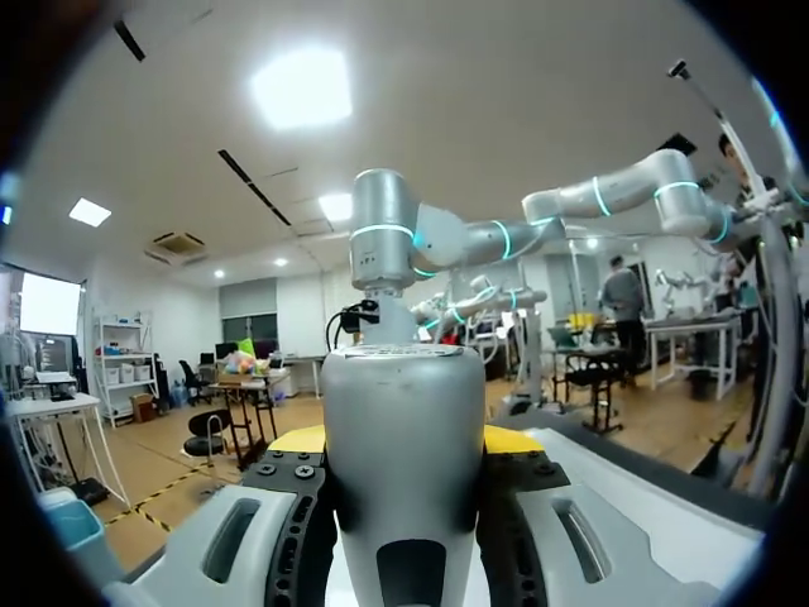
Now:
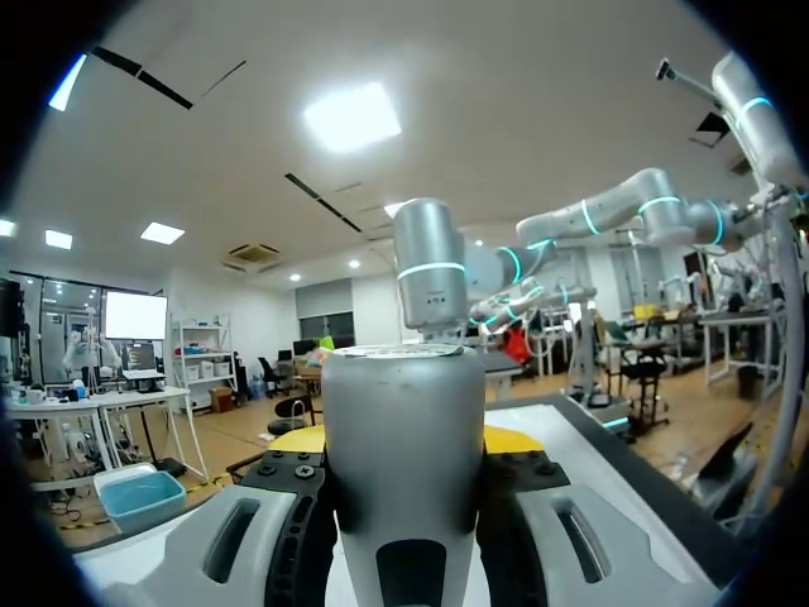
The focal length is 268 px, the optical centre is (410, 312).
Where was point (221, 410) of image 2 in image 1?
[143, 419]
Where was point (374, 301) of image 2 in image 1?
[299, 303]
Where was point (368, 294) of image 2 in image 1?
[293, 295]
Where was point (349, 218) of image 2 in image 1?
[280, 209]
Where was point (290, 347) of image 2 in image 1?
[212, 349]
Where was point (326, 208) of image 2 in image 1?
[257, 195]
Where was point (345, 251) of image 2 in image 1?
[273, 246]
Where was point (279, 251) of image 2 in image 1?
[205, 242]
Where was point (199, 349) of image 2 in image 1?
[119, 350]
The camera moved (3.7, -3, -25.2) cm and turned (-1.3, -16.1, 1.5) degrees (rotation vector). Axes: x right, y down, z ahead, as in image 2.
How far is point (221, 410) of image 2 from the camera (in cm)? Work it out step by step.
In image 1: (143, 419)
Lens distortion: too large to triangulate
Depth by eye ≈ 332.6 cm
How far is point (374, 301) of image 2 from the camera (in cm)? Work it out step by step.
In image 1: (299, 303)
Lens distortion: small
Corrected for the turn = (299, 303) rotated by (1.3, 16.1, -1.5) degrees = (380, 299)
Disparity in x = 380 - 374 = 6 px, too small to triangulate
Depth by eye ≈ 533.7 cm
